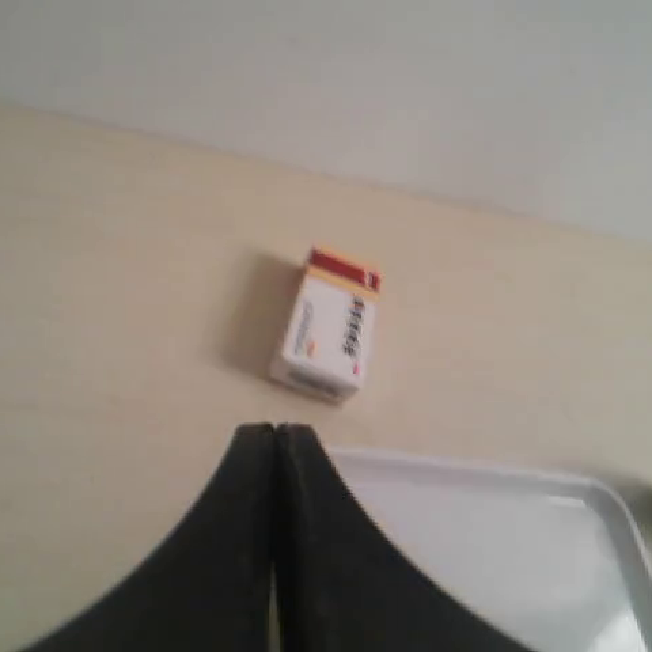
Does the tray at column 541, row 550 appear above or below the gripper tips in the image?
In the image, the tray at column 541, row 550 is below the gripper tips.
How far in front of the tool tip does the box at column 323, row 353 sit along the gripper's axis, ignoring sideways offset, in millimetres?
It's 315 millimetres.
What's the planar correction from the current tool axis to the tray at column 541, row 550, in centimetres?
Aligning the claw with the tray at column 541, row 550 in the end effector's frame takes 17.3 centimetres right and 24.0 centimetres down.
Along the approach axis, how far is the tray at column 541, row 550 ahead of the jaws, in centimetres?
Roughly 25.6 centimetres.
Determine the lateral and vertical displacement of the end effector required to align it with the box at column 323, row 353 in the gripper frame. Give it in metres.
The sideways and vertical offset from the gripper's axis to the box at column 323, row 353 is 0.032 metres right and 0.126 metres down.
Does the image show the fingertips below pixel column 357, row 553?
No.
